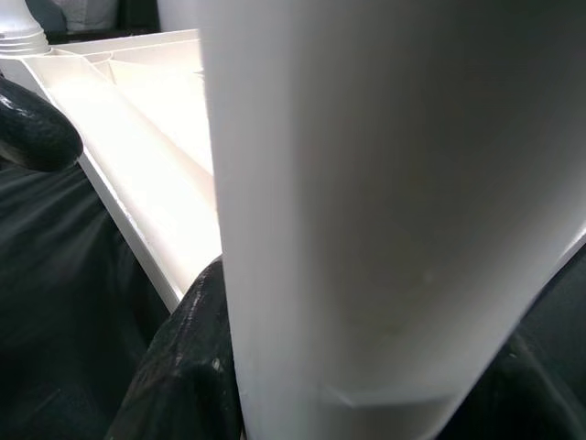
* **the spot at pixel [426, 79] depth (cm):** 4.4
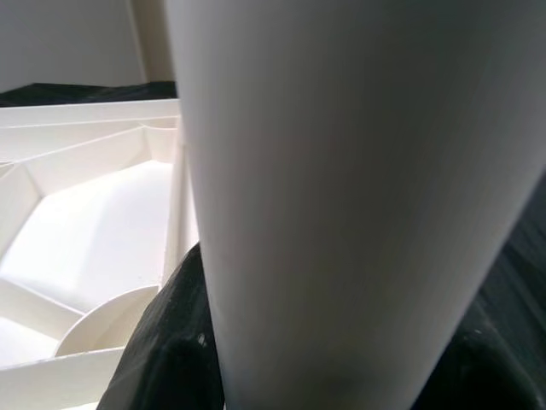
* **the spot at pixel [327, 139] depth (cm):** 4.3
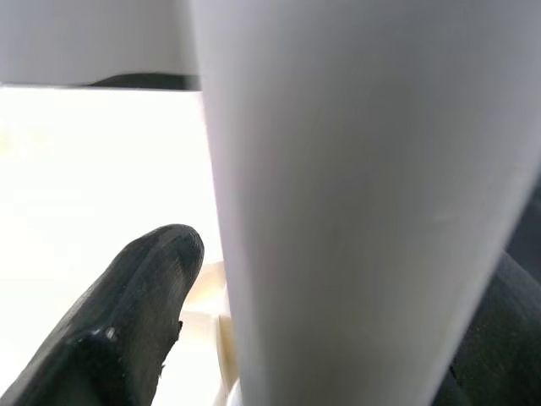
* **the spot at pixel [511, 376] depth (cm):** 6.2
